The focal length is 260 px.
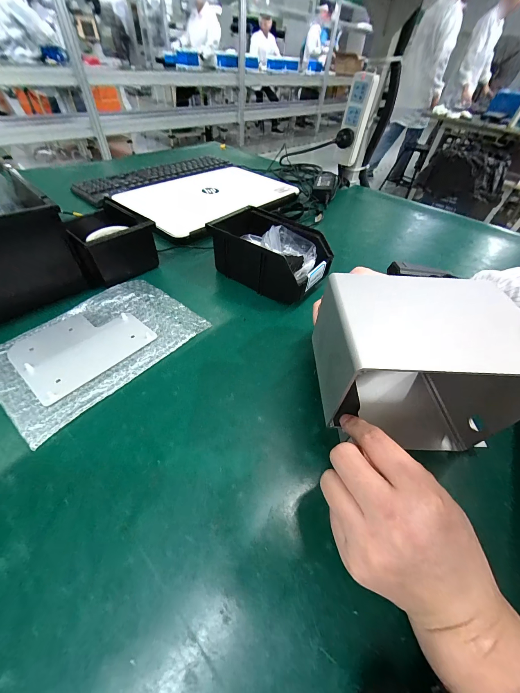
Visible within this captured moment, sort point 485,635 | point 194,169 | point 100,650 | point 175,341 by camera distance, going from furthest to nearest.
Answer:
1. point 194,169
2. point 175,341
3. point 100,650
4. point 485,635

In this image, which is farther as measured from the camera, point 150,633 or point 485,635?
point 150,633

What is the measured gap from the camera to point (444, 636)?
0.469ft

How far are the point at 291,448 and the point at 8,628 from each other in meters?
0.229

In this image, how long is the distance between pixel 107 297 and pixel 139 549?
30.5 centimetres

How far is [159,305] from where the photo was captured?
1.210ft

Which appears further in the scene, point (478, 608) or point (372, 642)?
point (372, 642)

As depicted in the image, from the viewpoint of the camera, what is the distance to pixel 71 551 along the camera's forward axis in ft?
0.640

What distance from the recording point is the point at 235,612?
177mm

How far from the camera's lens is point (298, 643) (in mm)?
170

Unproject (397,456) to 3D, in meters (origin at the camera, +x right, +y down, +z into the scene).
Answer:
(0.084, 0.068, 0.160)

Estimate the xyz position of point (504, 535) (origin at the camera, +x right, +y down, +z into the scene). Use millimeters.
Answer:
(203, 157, 217)

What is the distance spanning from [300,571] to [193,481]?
0.353 ft

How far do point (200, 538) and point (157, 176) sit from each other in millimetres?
769

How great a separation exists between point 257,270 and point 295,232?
96 mm

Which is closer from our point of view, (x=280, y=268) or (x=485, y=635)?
(x=485, y=635)

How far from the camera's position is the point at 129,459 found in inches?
9.39

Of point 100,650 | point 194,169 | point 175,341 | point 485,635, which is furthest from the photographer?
point 194,169

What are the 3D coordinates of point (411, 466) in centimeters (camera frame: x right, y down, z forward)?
(8.9, 7.1, 15.4)

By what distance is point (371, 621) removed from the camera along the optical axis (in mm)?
178

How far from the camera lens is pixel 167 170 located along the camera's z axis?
2.230 feet

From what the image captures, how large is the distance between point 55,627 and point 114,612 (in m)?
0.037

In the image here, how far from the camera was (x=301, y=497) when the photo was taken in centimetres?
22.5
